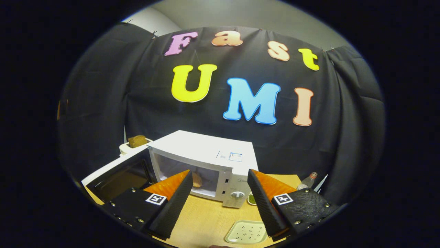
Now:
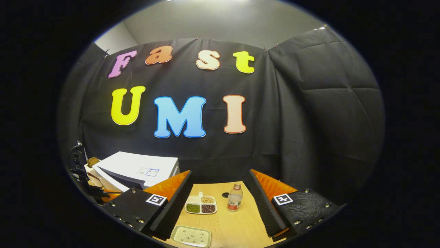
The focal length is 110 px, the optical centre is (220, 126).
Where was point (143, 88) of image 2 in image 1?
[214, 66]
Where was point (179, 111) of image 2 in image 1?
[254, 95]
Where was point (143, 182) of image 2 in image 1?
[228, 168]
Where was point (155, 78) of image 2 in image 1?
[226, 59]
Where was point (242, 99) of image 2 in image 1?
[311, 93]
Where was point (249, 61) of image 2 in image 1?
[314, 59]
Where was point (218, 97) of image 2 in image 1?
[290, 88]
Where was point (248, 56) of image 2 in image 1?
[312, 54]
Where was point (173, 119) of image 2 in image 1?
[246, 101]
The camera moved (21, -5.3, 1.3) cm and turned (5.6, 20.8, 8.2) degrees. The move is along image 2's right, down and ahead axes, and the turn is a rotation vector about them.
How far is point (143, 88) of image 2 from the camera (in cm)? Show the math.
In image 1: (214, 66)
Lens distortion: too large to triangulate
Depth by eye ~ 59.1 cm
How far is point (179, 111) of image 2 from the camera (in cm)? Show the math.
In image 1: (254, 95)
Lens distortion: too large to triangulate
Depth by eye ~ 68.6 cm
